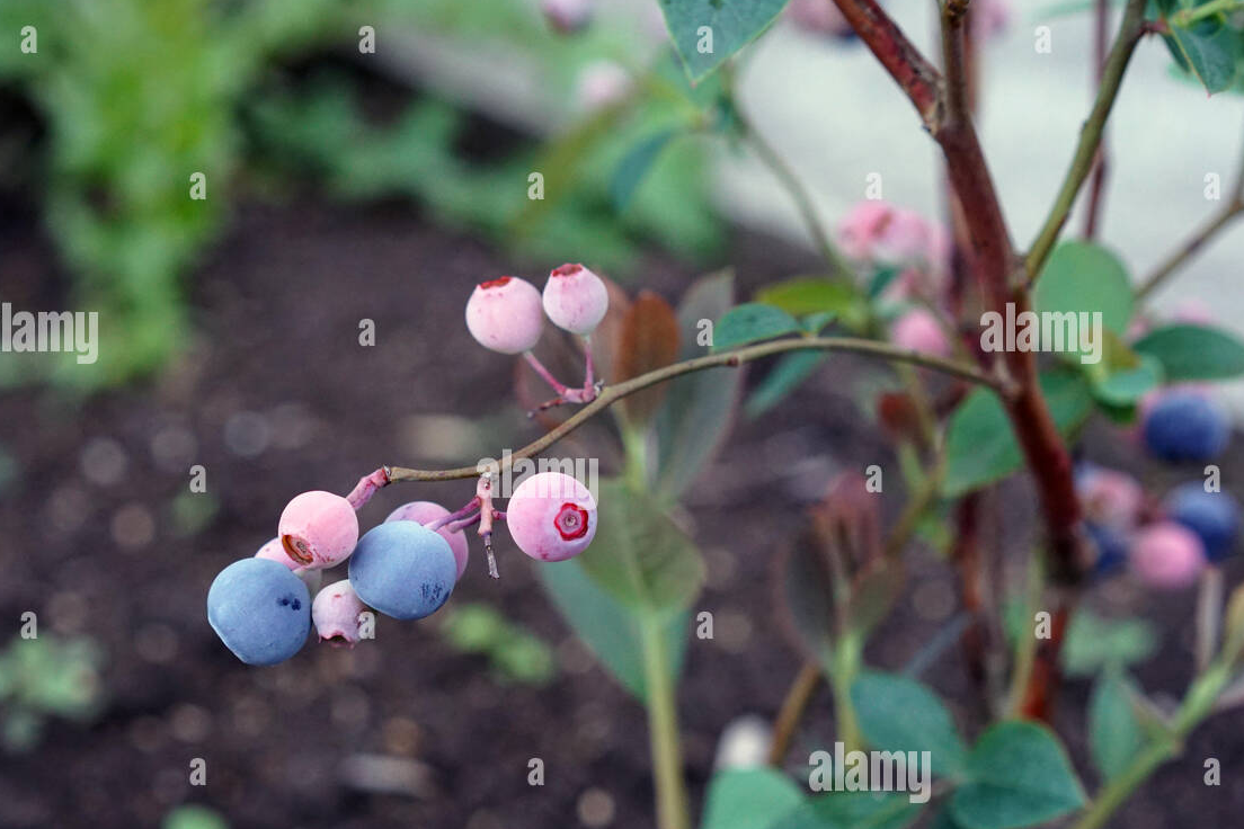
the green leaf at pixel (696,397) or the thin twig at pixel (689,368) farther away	The green leaf.
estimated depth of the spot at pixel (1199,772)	55 cm.
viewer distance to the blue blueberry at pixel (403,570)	25 cm.
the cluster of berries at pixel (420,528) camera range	26 cm.
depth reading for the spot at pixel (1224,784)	54 cm.
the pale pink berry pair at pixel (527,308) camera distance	27 cm.
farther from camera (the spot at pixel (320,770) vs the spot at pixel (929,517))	The spot at pixel (320,770).
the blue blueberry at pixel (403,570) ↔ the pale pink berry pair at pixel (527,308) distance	4 cm.
